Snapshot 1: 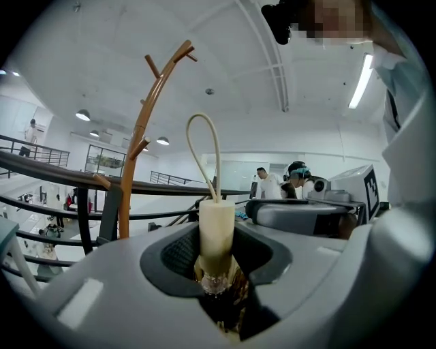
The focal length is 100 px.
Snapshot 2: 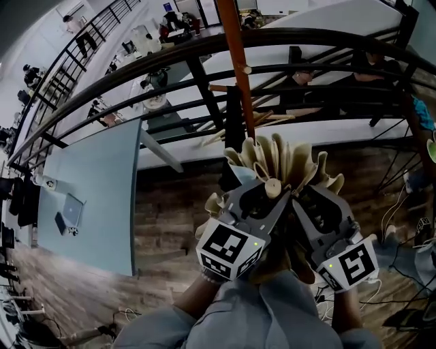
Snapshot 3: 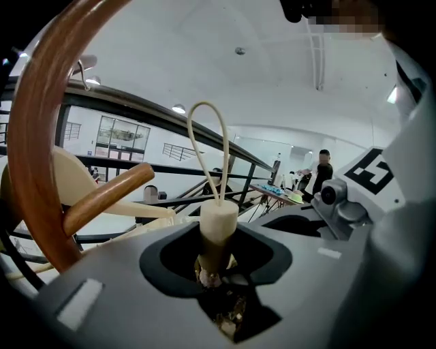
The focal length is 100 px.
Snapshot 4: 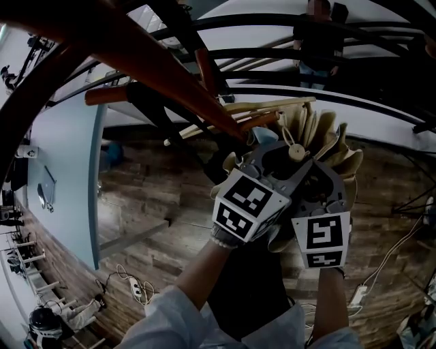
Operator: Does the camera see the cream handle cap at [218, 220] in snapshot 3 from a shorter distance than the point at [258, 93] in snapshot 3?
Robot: Yes.
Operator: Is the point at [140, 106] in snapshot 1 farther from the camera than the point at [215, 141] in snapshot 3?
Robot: Yes.
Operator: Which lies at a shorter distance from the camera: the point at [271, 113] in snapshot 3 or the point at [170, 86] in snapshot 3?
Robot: point at [271, 113] in snapshot 3
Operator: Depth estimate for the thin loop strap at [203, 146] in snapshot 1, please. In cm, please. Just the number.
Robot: 399
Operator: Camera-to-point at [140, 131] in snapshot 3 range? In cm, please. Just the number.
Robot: 526
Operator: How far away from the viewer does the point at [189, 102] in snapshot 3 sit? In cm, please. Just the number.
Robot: 406
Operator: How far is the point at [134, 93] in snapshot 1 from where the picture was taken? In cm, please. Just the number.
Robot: 234
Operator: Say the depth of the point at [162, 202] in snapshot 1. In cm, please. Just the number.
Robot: 226
